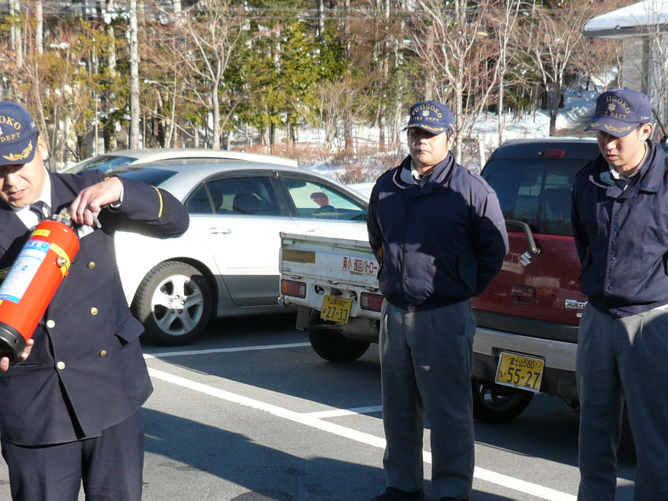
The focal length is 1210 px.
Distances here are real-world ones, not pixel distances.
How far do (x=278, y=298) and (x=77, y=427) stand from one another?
758 cm

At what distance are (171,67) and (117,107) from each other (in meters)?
6.80

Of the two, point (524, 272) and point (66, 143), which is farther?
point (66, 143)

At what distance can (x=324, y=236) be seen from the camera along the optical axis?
10412 mm

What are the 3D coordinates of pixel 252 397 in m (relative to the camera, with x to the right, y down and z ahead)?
(-0.61, 1.08, 8.87)

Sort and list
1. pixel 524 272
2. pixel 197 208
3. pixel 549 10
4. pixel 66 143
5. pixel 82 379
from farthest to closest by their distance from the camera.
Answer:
pixel 549 10, pixel 66 143, pixel 197 208, pixel 524 272, pixel 82 379

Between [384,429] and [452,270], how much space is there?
1.29 metres

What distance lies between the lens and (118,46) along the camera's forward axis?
39031 mm

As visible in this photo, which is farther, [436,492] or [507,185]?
[507,185]

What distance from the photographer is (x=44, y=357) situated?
3.97 meters

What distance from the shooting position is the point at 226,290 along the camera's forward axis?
11.3 meters

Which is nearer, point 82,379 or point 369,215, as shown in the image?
point 82,379

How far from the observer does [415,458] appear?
20.4 feet

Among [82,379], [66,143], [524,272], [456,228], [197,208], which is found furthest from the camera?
[66,143]

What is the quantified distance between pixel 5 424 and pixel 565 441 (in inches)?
176

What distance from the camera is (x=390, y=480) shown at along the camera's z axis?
625cm

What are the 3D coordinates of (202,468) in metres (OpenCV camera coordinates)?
(-0.76, 1.26, 6.91)

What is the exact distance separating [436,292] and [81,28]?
34.8m

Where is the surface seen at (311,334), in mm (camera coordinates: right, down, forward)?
(-191, 709, 10093)

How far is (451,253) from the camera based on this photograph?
239 inches

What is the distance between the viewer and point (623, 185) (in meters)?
5.26

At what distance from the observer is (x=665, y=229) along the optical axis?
519cm

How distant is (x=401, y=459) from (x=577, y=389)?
1153 mm
